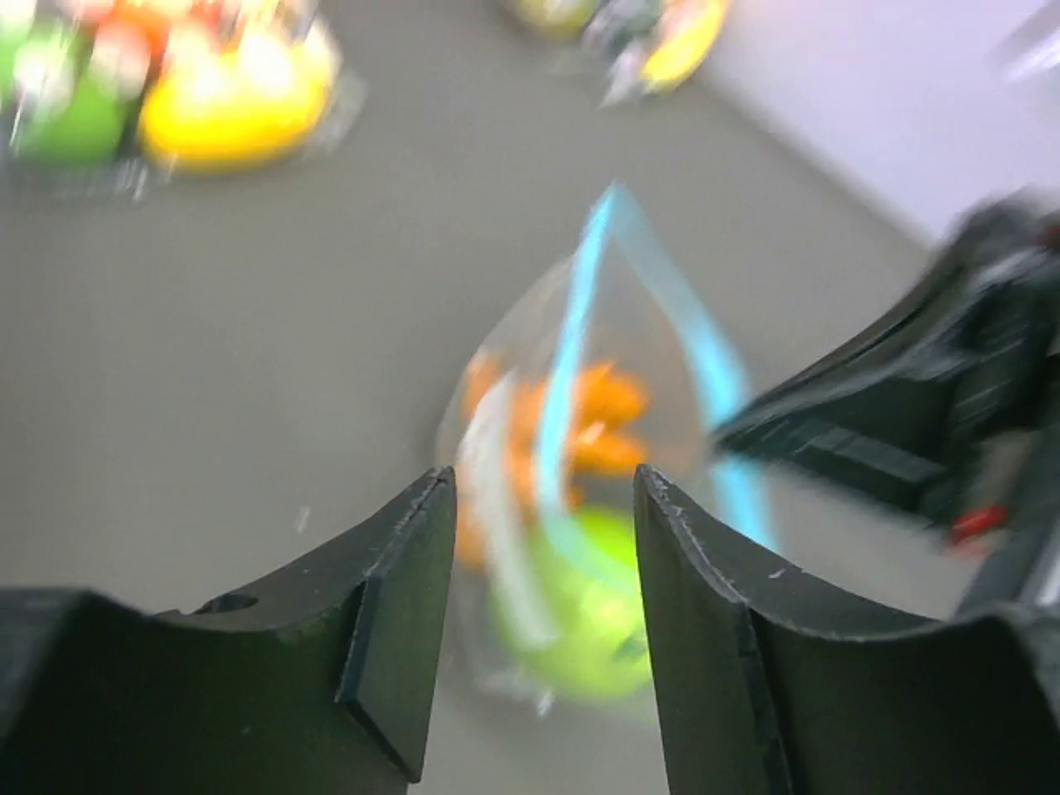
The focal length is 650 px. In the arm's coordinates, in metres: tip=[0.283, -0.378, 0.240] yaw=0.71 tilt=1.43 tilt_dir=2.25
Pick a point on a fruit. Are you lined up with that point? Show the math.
Fruit: at (590, 605)
Going straight down, the gripper lands at: (469, 656)
Error right in the picture ≈ 0.041 m
Error up in the picture ≈ 0.004 m
Picture right, in the arm's axes = (cos(yaw), sin(yaw)) = (cos(0.71), sin(0.71)) = (0.758, 0.652)
Picture up, in the arm's axes = (-sin(yaw), cos(yaw)) = (-0.652, 0.758)
Move = error right × picture right + error up × picture up = 0.041 × (0.758, 0.652) + 0.004 × (-0.652, 0.758) = (0.028, 0.030) m
Goal = tip + move = (0.283, -0.378) + (0.028, 0.030) = (0.311, -0.348) m
Length of the move = √(0.028² + 0.030²) = 0.041 m
Lined up (within 0.02 m)? 0.041 ≥ 0.02, so no
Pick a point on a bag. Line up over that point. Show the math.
Bag: at (562, 381)
Going straight down, the gripper lands at: (469, 656)
Error right in the picture ≈ 0.020 m
Error up in the picture ≈ 0.075 m
Picture right, in the arm's axes = (cos(yaw), sin(yaw)) = (cos(0.71), sin(0.71)) = (0.758, 0.652)
Picture up, in the arm's axes = (-sin(yaw), cos(yaw)) = (-0.652, 0.758)
Move = error right × picture right + error up × picture up = 0.020 × (0.758, 0.652) + 0.075 × (-0.652, 0.758) = (-0.034, 0.070) m
Goal = tip + move = (0.283, -0.378) + (-0.034, 0.070) = (0.249, -0.308) m
Length of the move = √((-0.034)² + 0.070²) = 0.078 m
Lined up to begin with (within 0.02 m)? 0.078 ≥ 0.02, so no
